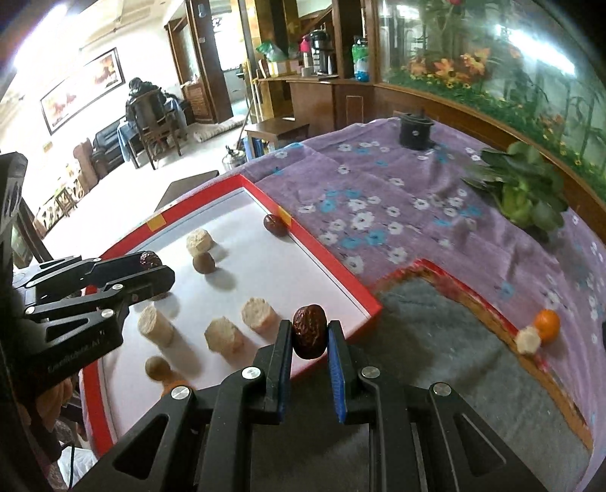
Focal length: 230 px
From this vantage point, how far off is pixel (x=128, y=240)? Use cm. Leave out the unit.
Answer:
24.9
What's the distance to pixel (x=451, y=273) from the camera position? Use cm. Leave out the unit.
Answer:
19.1
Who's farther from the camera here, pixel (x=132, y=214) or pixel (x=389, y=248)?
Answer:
pixel (x=132, y=214)
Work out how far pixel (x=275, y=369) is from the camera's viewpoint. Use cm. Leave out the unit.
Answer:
8.1
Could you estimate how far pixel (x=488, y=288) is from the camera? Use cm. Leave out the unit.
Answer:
17.6
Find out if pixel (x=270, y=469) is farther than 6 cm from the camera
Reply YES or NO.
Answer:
YES
